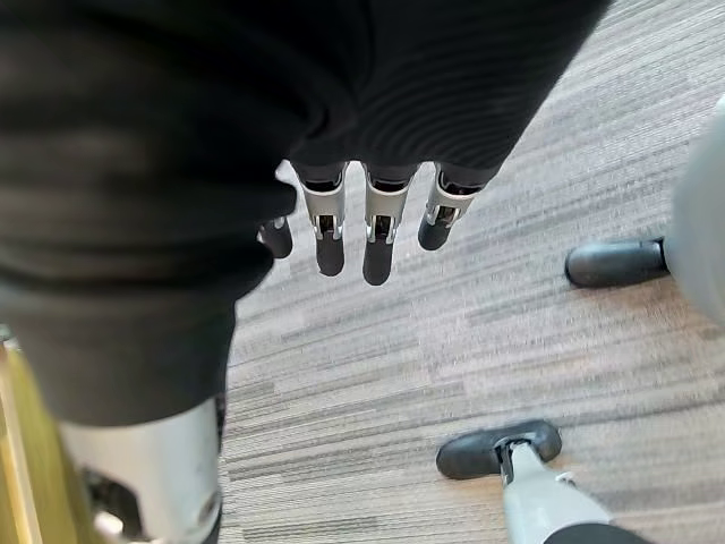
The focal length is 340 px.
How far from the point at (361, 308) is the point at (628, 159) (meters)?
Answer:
0.448m
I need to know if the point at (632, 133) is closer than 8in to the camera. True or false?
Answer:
false
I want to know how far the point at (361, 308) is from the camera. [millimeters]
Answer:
613mm
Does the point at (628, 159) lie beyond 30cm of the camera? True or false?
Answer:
true
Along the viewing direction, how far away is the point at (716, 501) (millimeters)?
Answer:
431mm
